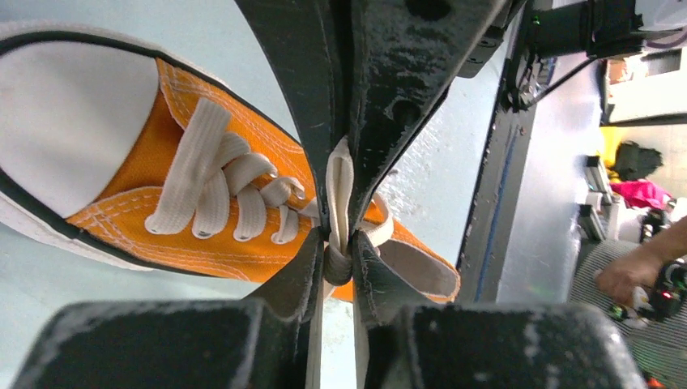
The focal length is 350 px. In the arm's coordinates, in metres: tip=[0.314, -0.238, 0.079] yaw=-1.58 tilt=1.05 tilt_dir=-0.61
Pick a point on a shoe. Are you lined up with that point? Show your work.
Shoe: pixel (155, 178)
Where the gripper would land, going straight down: (252, 218)
Offset right in the picture ≈ -0.064 m
Offset up in the picture ≈ 0.026 m
Picture right, in the arm's axes = (cos(yaw), sin(yaw)) = (cos(-1.58), sin(-1.58)) = (-0.009, -1.000)
Picture up, in the arm's axes = (-sin(yaw), cos(yaw)) = (1.000, -0.009)
Move = offset right * picture right + offset up * picture up = -0.064 * (-0.009, -1.000) + 0.026 * (1.000, -0.009) = (0.027, 0.064) m
Target = tip + move = (0.314, -0.238) + (0.027, 0.064) = (0.341, -0.174) m
Distance to move = sqrt(0.027^2 + 0.064^2) = 0.069 m
Lined up (within 0.02 m)? 0.069 >= 0.02, so no
